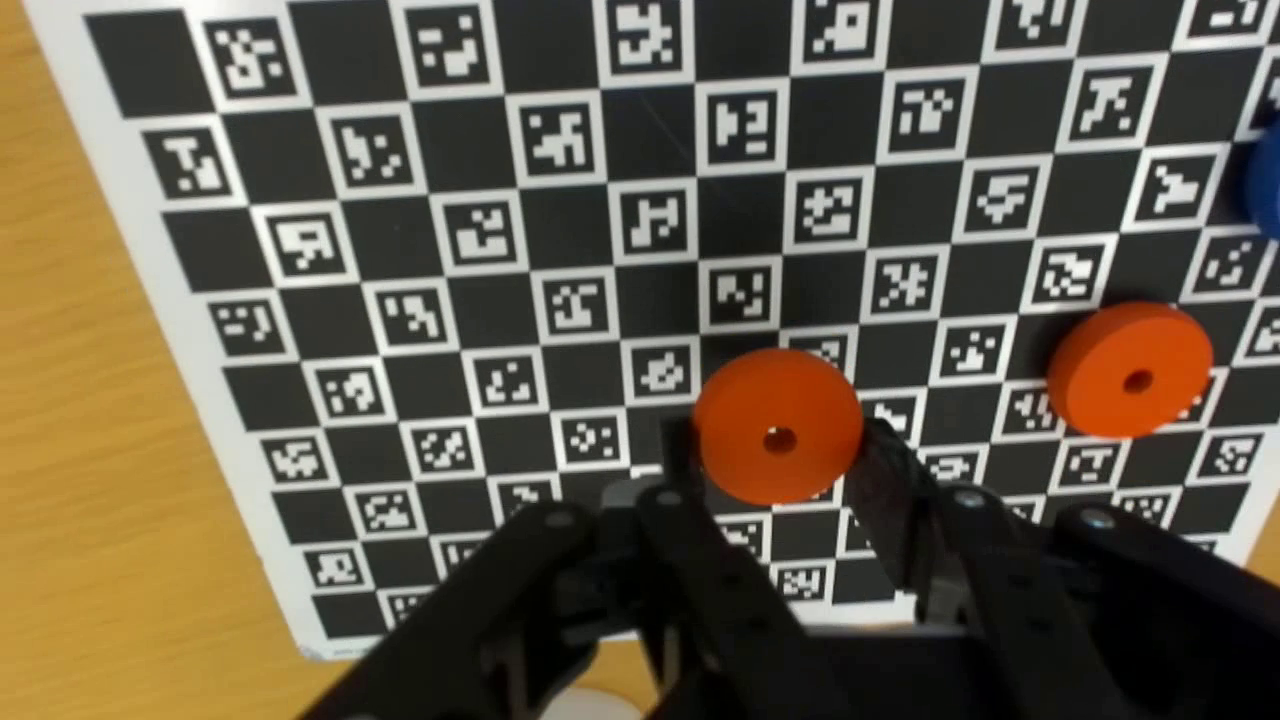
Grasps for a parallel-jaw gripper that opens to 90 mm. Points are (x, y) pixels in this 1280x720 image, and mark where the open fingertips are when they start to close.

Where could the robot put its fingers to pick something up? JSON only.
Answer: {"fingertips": [[1025, 442], [1219, 277]]}

